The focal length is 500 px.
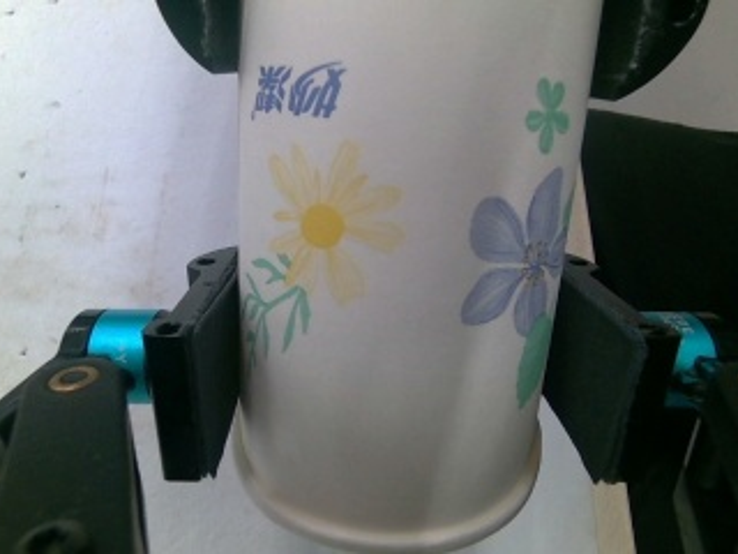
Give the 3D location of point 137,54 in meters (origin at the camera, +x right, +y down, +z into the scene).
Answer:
(-0.095, -0.091, 0.199)

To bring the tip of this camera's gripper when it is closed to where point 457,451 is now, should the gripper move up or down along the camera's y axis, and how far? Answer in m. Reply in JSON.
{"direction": "down", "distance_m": 0.017}

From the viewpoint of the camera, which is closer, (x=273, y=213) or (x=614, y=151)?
(x=273, y=213)

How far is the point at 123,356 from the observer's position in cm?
6.9

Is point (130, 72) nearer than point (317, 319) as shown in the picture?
No

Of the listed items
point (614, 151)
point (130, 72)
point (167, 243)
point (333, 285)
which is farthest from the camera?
point (614, 151)

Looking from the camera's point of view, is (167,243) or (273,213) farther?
(167,243)

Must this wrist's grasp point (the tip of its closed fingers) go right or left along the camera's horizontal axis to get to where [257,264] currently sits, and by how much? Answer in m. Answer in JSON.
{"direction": "left", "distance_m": 0.018}

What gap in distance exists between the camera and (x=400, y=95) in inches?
2.17

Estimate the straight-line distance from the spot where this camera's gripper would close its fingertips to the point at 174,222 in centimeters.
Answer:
10.0

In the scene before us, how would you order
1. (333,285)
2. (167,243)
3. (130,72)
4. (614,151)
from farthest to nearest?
1. (614,151)
2. (130,72)
3. (167,243)
4. (333,285)

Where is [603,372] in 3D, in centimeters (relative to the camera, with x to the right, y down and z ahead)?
(3.4, 1.4, 7.4)

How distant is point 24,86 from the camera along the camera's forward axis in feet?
0.64

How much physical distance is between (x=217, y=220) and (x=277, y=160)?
0.404 feet

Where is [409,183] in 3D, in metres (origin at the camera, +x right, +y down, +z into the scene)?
(0.004, -0.011, 0.057)

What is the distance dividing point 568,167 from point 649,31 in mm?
22

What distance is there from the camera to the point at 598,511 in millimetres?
150

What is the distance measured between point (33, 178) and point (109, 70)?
0.05 meters

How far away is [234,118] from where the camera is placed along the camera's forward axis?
0.623 ft

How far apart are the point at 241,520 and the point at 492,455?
0.342 feet

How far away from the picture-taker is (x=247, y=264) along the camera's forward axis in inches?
2.74

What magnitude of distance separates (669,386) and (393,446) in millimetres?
40

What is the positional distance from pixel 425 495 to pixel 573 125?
0.05 metres

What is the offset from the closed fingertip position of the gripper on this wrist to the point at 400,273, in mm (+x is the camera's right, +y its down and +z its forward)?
(0, -8, -54)

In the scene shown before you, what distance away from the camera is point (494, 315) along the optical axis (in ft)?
0.21

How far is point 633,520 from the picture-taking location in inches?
6.06

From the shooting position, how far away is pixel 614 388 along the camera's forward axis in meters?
0.07
